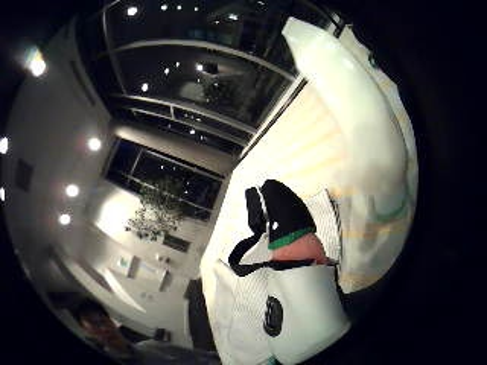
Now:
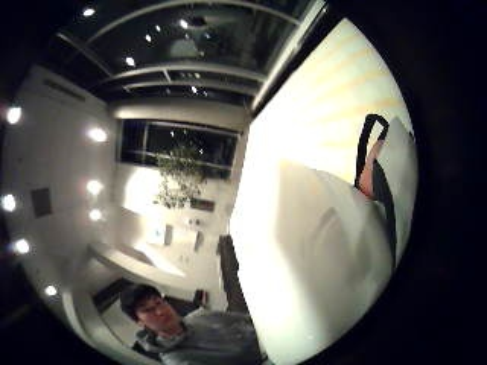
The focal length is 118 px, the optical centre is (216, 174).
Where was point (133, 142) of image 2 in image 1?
[122, 163]
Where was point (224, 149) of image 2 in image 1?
[208, 192]
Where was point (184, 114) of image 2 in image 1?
[178, 151]
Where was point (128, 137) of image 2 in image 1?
[120, 157]
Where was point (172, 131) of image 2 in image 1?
[162, 164]
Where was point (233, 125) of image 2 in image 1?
[220, 170]
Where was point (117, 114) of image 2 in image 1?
[117, 132]
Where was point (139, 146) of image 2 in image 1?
[127, 169]
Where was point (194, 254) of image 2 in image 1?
[158, 293]
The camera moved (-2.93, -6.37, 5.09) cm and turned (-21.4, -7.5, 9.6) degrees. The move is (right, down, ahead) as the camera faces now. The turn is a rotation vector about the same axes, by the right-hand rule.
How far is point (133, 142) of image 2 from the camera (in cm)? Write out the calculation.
Same point in image 1: (122, 163)
Lens distortion: too large to triangulate
Depth by eye ≈ 328.3 cm
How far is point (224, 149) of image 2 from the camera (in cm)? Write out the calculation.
Same point in image 1: (208, 192)
Lens distortion: small
With the camera's turn undone = (208, 192) rotated by (21.4, 7.5, -9.6) degrees = (223, 147)
Parallax in y = 147 - 149 = -2 px, too small to triangulate
Depth by eye ≈ 342.1 cm
